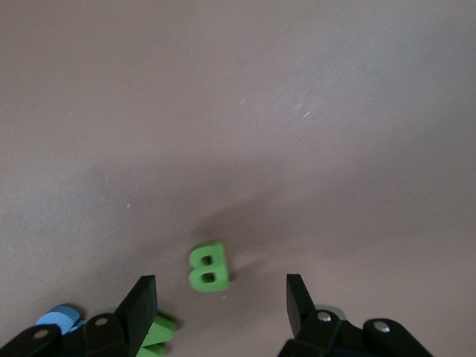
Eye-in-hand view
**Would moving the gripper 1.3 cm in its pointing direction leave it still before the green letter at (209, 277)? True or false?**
True.

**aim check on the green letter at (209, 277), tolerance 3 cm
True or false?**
True.

